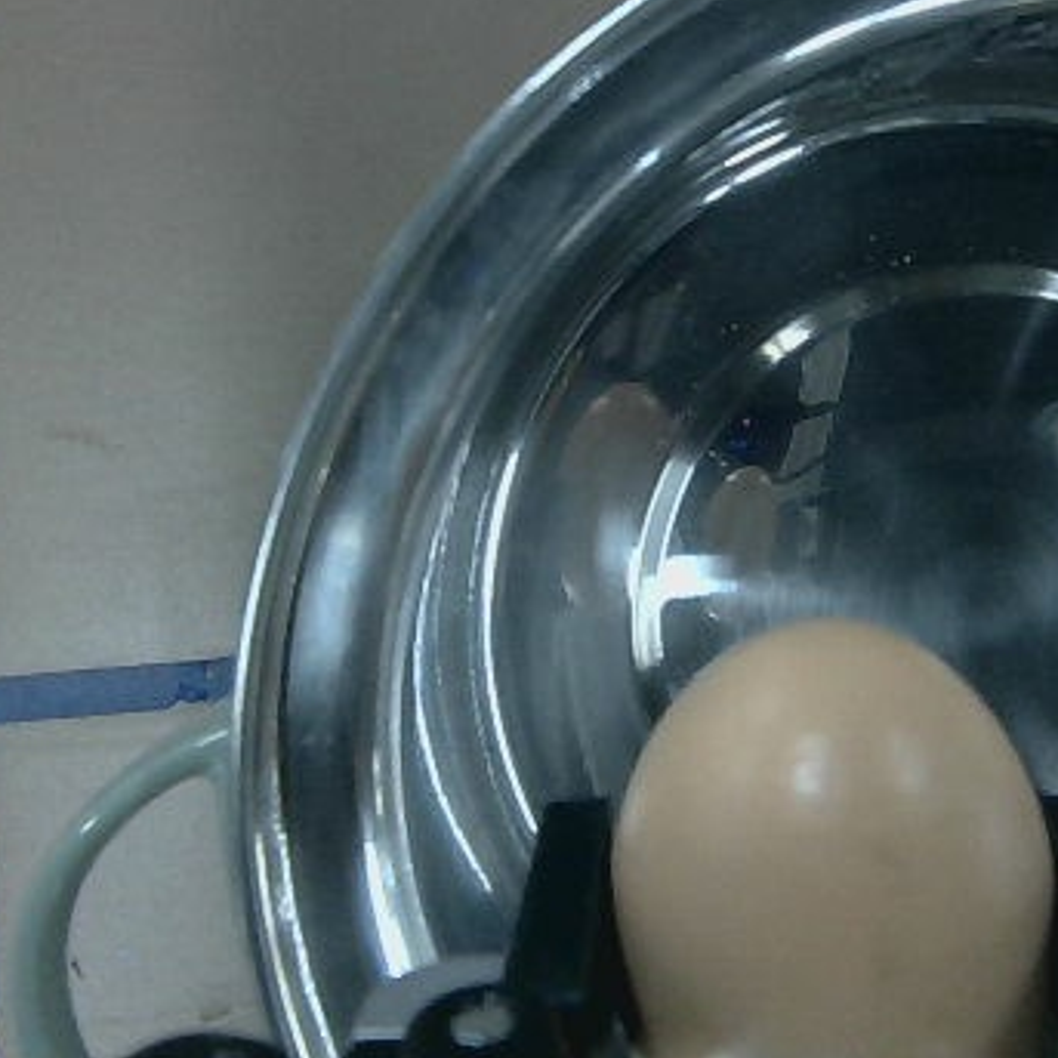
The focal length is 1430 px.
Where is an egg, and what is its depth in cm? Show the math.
Position in the image: (831, 834)
Edge pixels: (612, 865), (1050, 865)
Span in pixels = 1050 - 612 = 438 px
Real span ≈ 4.2 cm
Depth = focal length · real span / span in pixels = 1430 · 4.2 / 438 = 13.7 cm
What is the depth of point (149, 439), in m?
0.30
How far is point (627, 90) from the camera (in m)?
0.18
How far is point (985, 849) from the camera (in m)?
0.14
